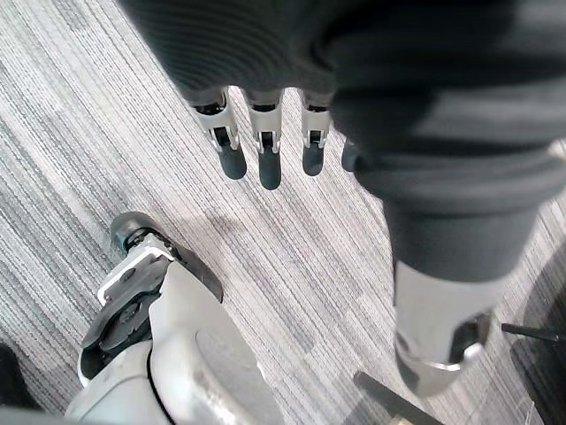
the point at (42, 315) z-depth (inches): 15
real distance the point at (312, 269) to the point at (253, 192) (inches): 7
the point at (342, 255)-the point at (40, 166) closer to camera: point at (40, 166)
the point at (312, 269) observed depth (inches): 20
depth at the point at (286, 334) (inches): 19
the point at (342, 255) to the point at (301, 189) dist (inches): 6
